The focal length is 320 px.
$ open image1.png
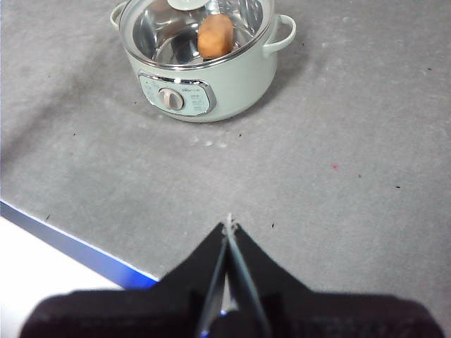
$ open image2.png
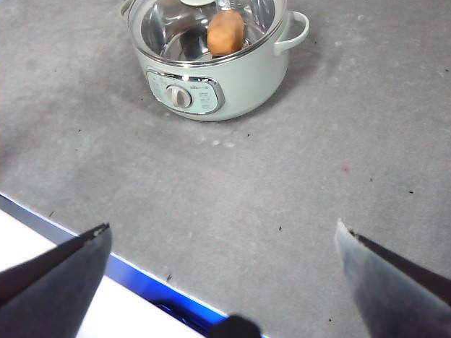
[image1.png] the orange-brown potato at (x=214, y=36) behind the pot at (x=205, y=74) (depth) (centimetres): 7.5
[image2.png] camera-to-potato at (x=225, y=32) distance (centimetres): 50.9
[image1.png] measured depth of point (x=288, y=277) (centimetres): 8.8
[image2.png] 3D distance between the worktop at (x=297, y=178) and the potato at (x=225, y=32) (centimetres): 25.3
